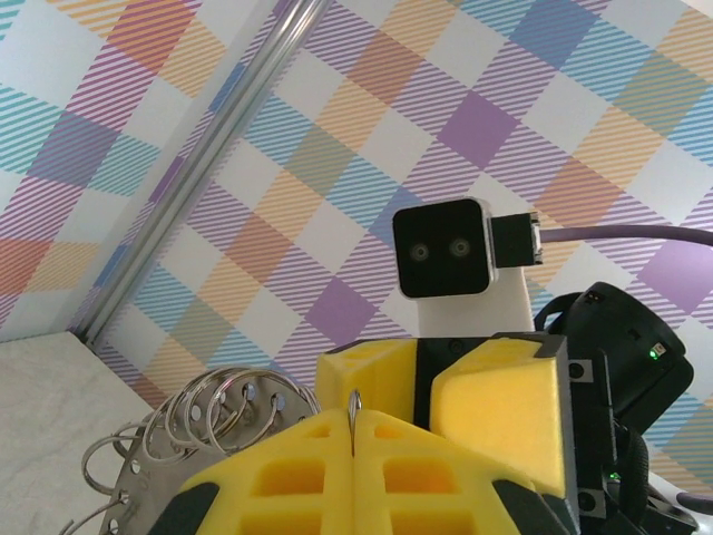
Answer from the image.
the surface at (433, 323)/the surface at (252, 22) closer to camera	The surface at (433, 323)
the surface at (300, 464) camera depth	7.1 cm
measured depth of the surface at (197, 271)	74.8 cm
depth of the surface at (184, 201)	73.0 cm
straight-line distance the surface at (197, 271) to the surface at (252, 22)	40.0 cm
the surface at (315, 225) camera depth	70.8 cm
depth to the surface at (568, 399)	12.1 cm
